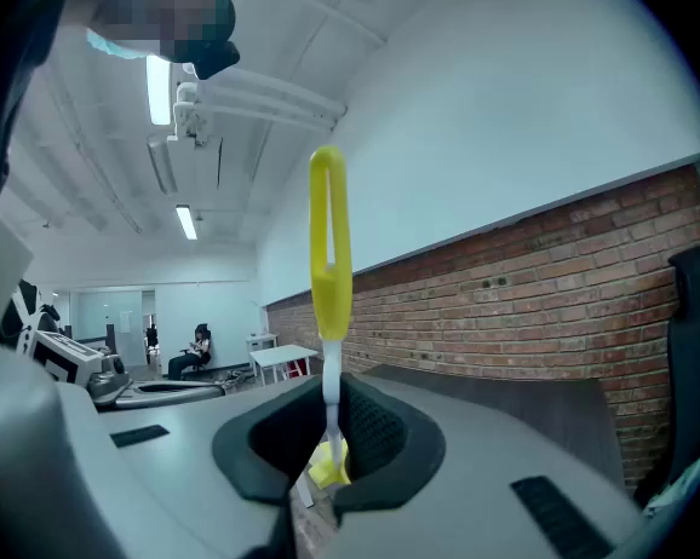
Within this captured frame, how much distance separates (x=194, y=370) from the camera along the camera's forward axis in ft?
8.708

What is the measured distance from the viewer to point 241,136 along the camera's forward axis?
58.68 inches

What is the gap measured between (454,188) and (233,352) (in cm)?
437.5

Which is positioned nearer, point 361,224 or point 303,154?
point 361,224

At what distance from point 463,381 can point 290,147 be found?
260.4cm

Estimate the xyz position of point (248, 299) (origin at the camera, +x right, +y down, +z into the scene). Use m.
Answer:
(-2.293, 0.449, 3.770)

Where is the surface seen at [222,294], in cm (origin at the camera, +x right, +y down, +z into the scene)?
(-279.1, 32.2, 345.1)

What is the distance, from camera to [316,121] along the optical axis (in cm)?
126.8

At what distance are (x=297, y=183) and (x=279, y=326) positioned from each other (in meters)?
2.437

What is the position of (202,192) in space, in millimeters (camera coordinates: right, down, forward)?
(-1865, -1133, 1803)

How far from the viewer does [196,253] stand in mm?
3303

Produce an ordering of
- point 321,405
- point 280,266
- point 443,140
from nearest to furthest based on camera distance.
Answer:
1. point 321,405
2. point 443,140
3. point 280,266

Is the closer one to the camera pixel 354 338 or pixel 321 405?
pixel 321 405

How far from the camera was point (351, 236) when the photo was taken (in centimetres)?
125.5

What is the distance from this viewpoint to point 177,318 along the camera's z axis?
2.793m

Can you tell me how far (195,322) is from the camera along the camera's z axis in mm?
2995

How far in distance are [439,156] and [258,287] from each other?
418.1 cm

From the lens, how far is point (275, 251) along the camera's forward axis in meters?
2.738

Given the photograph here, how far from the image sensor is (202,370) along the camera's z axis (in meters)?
2.816

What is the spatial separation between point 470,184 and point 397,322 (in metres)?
0.853

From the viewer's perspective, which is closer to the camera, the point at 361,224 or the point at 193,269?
the point at 361,224

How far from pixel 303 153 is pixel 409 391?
2.440 meters

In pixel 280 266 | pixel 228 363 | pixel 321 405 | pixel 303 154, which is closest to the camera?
pixel 321 405
